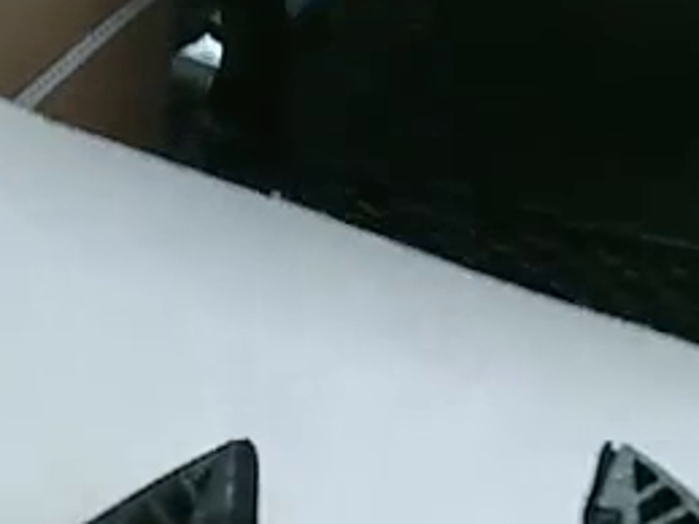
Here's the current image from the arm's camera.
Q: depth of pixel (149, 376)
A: 0.399 meters
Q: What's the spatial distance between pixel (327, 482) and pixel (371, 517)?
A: 0.018 meters
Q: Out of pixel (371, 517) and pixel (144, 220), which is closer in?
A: Pixel (371, 517)
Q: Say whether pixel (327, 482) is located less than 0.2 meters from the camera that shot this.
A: No
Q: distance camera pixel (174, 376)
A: 0.400 meters
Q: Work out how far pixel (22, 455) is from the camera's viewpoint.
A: 0.364 meters
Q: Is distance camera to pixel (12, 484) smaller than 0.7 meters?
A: Yes
